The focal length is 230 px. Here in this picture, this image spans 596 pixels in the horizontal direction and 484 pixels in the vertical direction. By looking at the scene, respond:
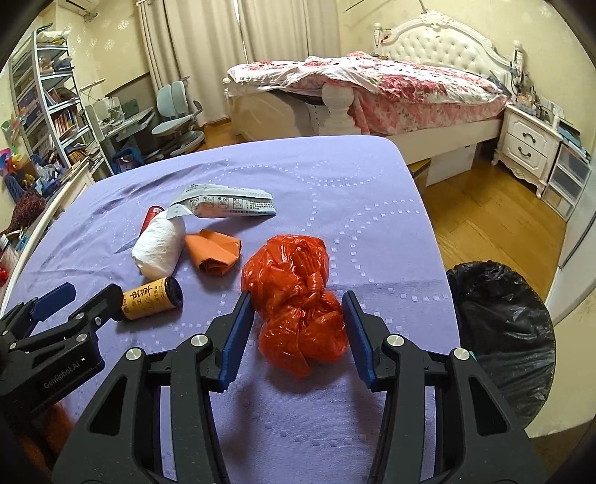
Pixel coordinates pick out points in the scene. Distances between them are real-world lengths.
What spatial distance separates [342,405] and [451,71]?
2.01 metres

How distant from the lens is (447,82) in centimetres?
75.8

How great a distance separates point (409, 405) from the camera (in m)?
0.04

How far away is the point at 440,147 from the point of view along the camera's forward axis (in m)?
0.93

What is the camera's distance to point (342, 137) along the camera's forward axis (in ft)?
1.01

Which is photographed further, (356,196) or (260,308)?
(356,196)

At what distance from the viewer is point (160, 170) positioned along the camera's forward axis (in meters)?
0.34

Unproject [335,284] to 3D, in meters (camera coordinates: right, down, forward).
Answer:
(0.024, 0.029, 0.148)

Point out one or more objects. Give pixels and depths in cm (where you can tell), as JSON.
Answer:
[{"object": "red bag", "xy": [294, 290], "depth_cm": 10.5}, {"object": "bin", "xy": [503, 328]}]

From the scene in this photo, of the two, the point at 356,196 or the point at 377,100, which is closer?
the point at 356,196

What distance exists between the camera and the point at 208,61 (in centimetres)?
189.1

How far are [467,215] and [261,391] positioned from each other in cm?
128.2

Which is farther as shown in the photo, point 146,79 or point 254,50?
point 254,50

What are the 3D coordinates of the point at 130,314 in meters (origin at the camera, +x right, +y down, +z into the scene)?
(-0.128, 0.057, 0.134)

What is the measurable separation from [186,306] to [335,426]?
0.420 feet

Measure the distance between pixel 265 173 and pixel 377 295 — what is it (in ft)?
0.63

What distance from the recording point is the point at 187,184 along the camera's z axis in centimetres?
28.4

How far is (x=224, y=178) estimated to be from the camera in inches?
10.74
